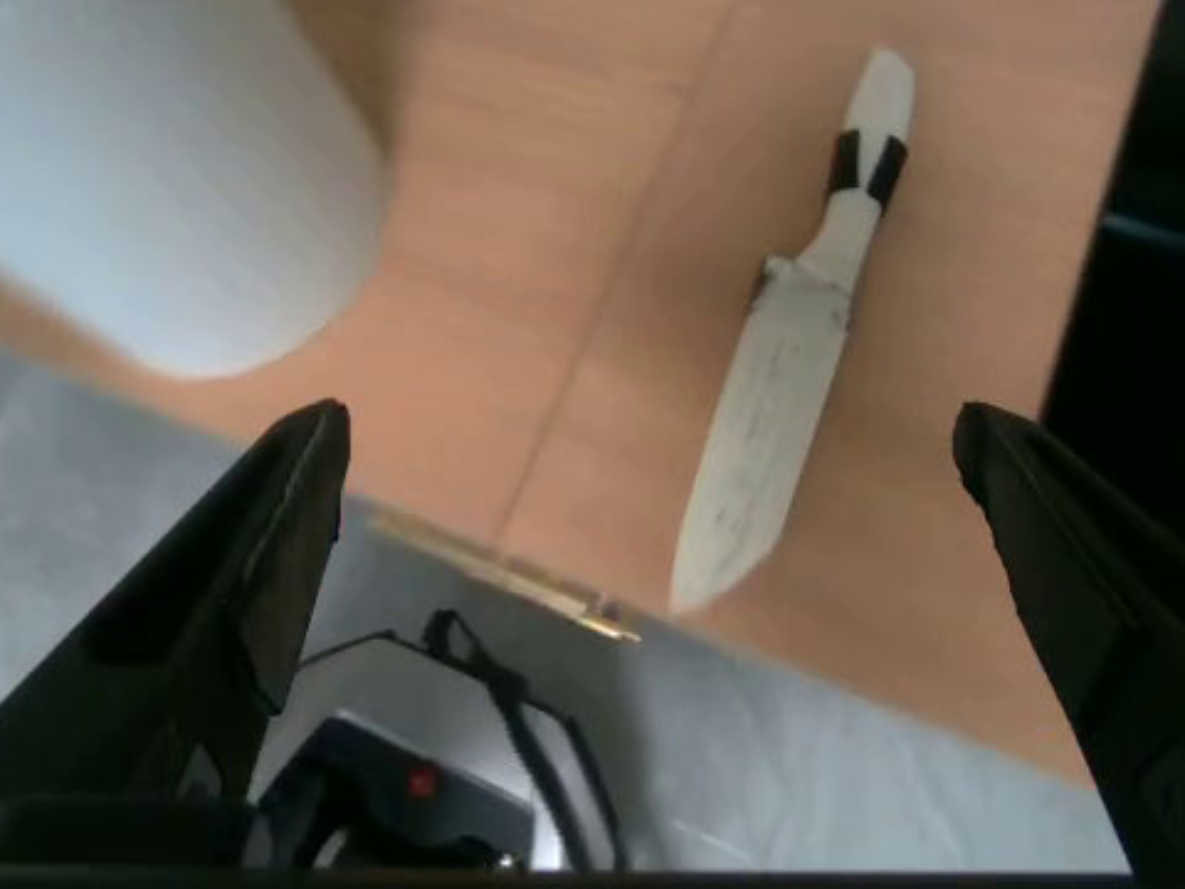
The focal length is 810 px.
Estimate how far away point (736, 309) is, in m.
0.393
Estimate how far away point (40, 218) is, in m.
0.273
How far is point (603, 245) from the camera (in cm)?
40.8
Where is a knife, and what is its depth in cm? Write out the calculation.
Position in the image: (796, 324)
Opposite edges: (705, 602), (888, 52)
Size in the image = sqrt((888 - 705)**2 + (602 - 52)**2) = 580 px
True size ~ 29.1 cm
Depth = focal length * true size / size in the image = 810 * 29.1 / 580 = 40.6 cm
